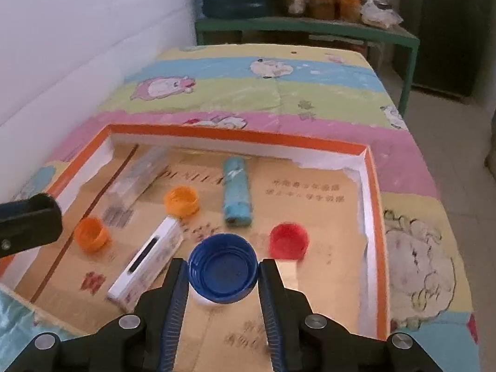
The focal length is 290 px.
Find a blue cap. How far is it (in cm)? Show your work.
Pixel: (224, 263)
Edges: (223, 233), (223, 303)
Apparent span = 303 - 233 = 70 px
True span: about 3.1 cm
Depth = focal length * true span / apparent span = 290 * 3.1 / 70 = 12.8 cm
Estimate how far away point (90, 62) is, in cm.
44.0
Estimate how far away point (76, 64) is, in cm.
40.5
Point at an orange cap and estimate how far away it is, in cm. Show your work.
Pixel: (182, 200)
Edges: (165, 207), (198, 196)
Apparent span = sqrt((198 - 165)^2 + (207 - 196)^2) = 35 px
True span: about 3.1 cm
Depth = focal length * true span / apparent span = 290 * 3.1 / 35 = 25.7 cm
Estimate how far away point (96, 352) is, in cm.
6.2
